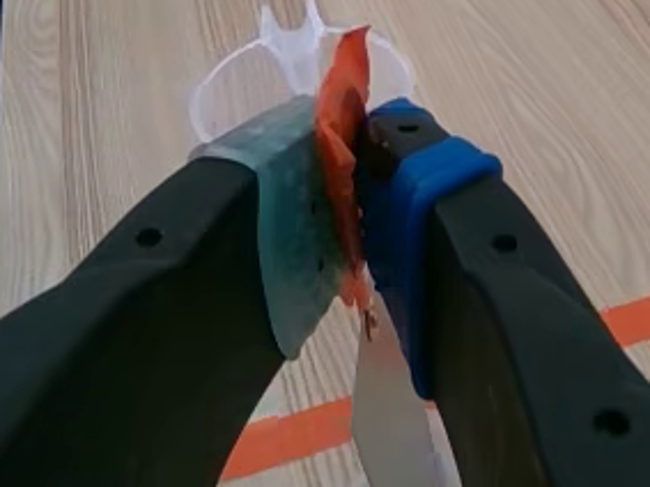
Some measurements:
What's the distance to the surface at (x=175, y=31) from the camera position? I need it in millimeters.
577 mm
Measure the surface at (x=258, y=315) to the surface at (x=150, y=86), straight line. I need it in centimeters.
45.7 cm
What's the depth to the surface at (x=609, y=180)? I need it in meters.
0.436 m
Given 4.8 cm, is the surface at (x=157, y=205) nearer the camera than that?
nope
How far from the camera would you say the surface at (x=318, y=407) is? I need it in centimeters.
38.5 cm
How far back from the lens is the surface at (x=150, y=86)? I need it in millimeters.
544 mm
